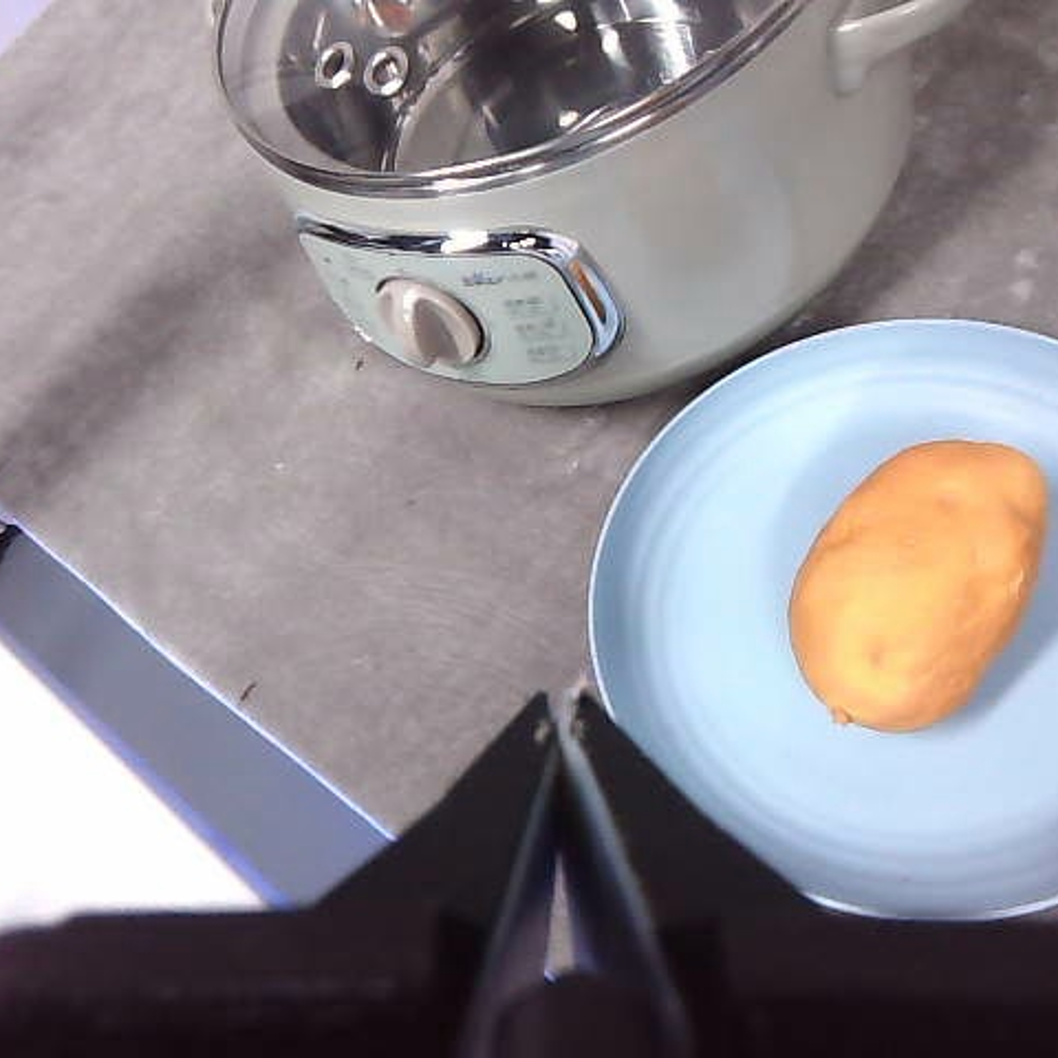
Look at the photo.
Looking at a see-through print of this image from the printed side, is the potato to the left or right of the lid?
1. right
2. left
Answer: 1. right
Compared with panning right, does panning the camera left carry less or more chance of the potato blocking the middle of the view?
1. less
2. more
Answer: 1. less
